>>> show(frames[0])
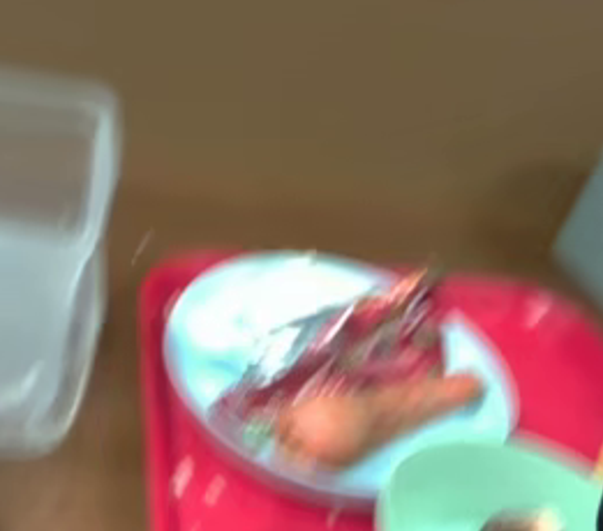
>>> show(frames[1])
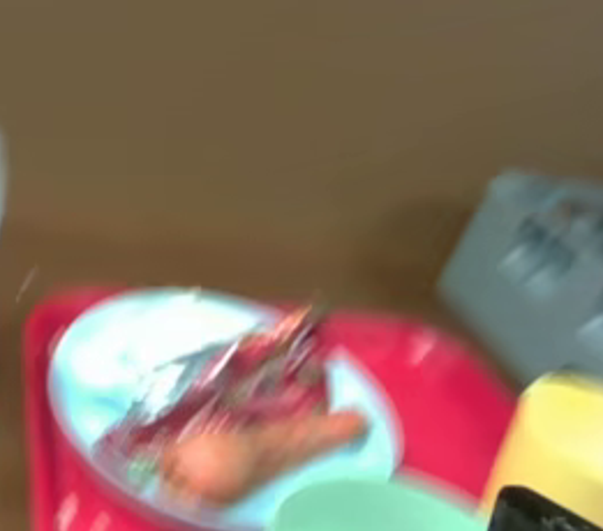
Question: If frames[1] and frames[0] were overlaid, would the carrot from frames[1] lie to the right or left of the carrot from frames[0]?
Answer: Left

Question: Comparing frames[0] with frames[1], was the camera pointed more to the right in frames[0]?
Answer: No

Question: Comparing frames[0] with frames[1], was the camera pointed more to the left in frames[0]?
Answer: Yes

